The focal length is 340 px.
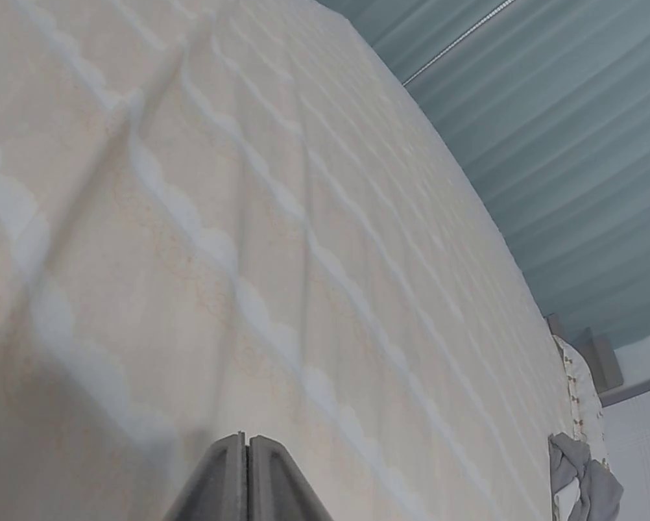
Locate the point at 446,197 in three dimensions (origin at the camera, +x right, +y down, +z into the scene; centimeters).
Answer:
(22.5, -11.4, 61.8)

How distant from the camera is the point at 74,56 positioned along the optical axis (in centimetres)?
13.5

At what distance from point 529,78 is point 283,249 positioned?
150.2 centimetres

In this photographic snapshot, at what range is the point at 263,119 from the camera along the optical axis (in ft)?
0.809

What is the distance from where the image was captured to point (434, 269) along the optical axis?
0.380 m

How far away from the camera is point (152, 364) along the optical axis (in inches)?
4.17

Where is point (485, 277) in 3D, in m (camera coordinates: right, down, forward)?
(0.287, 0.027, 0.590)

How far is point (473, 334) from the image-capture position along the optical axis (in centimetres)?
39.8

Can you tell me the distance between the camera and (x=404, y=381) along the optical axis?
234 millimetres

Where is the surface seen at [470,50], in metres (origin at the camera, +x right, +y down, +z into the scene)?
(0.615, -0.823, 1.212)

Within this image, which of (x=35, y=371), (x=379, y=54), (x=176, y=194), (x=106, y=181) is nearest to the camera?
(x=35, y=371)

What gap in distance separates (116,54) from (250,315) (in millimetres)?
178

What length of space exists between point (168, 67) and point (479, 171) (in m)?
1.491

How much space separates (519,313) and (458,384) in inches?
21.81

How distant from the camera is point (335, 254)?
9.14 inches

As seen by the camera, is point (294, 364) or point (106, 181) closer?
point (106, 181)

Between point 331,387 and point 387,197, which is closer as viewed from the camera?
point 331,387

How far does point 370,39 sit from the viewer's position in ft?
4.283

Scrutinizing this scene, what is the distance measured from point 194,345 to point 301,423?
65mm

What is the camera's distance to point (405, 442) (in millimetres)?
207

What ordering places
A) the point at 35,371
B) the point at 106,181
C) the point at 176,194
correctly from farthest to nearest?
1. the point at 176,194
2. the point at 106,181
3. the point at 35,371

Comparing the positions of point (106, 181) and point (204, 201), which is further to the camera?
point (204, 201)

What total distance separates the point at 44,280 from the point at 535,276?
1.870 metres
